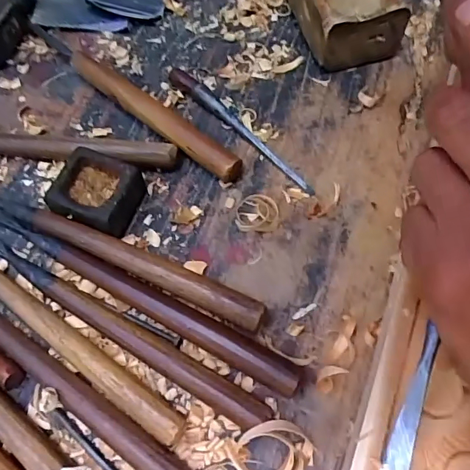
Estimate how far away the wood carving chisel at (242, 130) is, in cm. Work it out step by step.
Endpoints: (169, 73), (313, 190)
True size ≈ 13.4 cm
Apparent size = √((313 − 169)² + (190 − 73)²) = 186 px
Focal length ≈ 460 px
Distance from the camera = focal length × true size ÷ apparent size = 460 × 13.4 ÷ 186 = 33.1 cm
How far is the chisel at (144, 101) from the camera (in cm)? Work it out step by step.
Endpoints: (32, 23), (240, 175)
True size ≈ 19.2 cm
Apparent size = √((240 − 32)² + (175 − 23)²) = 258 px
Distance from the camera = focal length × true size ÷ apparent size = 460 × 19.2 ÷ 258 = 34.2 cm
